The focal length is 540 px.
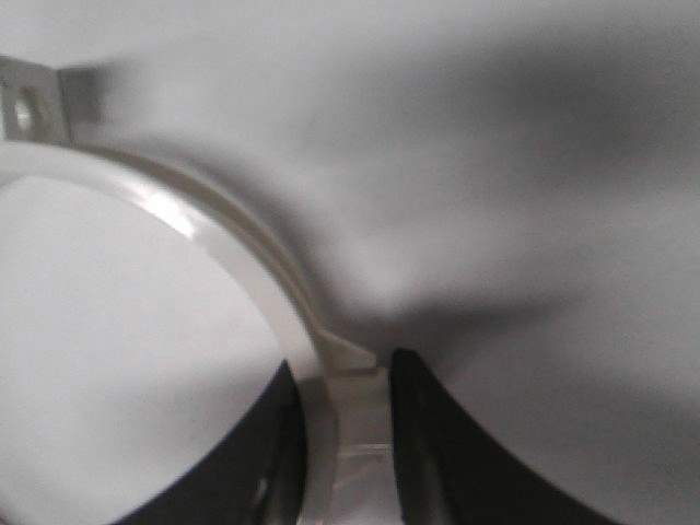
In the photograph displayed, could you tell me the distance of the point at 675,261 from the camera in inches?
4.34

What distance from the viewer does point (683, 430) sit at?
0.379ft

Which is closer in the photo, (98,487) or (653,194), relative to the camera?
(653,194)

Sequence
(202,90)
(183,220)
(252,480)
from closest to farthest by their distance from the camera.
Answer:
(252,480) → (183,220) → (202,90)

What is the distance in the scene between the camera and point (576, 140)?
4.28 inches

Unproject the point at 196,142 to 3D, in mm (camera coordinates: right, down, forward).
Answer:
(-33, -24, 120)

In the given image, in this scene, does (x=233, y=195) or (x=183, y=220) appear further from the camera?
(x=233, y=195)

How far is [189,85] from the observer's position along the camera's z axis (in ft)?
0.385

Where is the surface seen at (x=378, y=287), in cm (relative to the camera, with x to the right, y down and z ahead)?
(0.7, 0.8, 11.9)

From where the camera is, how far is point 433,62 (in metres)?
0.110

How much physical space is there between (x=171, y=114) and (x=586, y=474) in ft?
0.397

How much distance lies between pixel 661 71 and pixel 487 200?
0.132ft

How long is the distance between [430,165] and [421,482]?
0.206 ft

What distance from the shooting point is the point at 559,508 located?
0.062 m

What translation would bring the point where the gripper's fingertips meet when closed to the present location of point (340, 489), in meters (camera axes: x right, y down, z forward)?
(-0.004, 0.023, 0.007)

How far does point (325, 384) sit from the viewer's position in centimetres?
10.2

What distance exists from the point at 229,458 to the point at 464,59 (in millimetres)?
86

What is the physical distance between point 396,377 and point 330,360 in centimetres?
1.3

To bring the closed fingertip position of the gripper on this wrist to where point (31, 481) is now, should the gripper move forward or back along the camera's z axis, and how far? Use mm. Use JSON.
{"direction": "forward", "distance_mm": 18}

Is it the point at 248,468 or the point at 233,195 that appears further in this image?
the point at 233,195

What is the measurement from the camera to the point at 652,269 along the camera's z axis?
0.111m

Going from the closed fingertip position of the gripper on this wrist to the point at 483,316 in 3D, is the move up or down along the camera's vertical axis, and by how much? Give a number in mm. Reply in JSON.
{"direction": "up", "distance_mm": 17}

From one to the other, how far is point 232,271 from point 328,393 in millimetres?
29

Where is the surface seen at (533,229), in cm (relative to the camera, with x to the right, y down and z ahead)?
(3.9, -0.4, 11.3)

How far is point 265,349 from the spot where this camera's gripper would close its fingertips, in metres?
0.024

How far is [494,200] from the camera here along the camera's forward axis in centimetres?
11.3

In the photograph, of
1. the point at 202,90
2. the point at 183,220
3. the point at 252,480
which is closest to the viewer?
the point at 252,480
